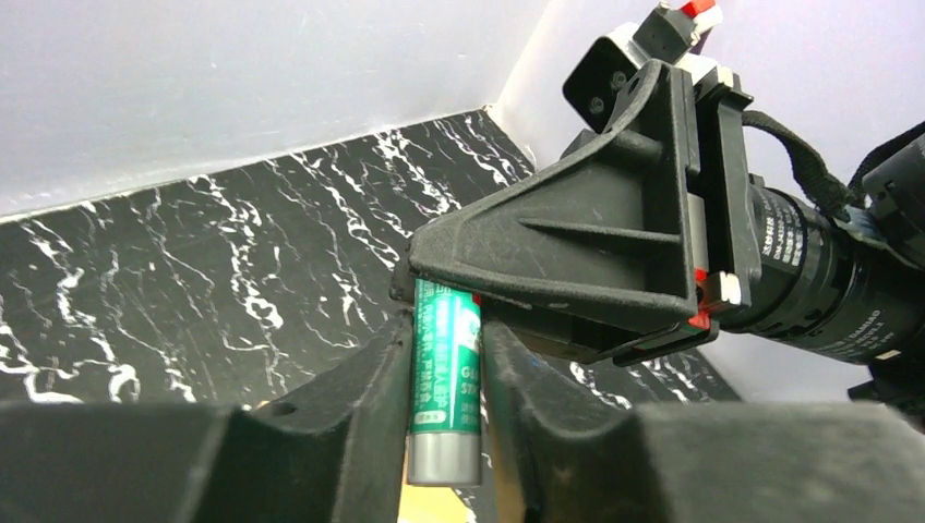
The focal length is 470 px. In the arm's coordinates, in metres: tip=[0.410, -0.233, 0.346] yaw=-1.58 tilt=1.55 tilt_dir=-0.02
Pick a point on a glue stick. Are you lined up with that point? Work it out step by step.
Glue stick: pixel (445, 371)
Spot straight below the gripper: (446, 321)
Gap right in the picture ≈ -0.007 m
Gap up in the picture ≈ -0.024 m
Picture right, in the arm's axes = (cos(yaw), sin(yaw)) = (cos(-1.58), sin(-1.58)) = (-0.009, -1.000)
Picture up, in the arm's axes = (-sin(yaw), cos(yaw)) = (1.000, -0.009)
Move = gap right * picture right + gap up * picture up = -0.007 * (-0.009, -1.000) + (-0.024) * (1.000, -0.009) = (-0.024, 0.007) m
New position = tip + move = (0.410, -0.233) + (-0.024, 0.007) = (0.386, -0.226) m
Distance to move = sqrt((-0.024)^2 + 0.007^2) = 0.025 m
Lined up (within 0.02 m)? 0.025 >= 0.02, so no
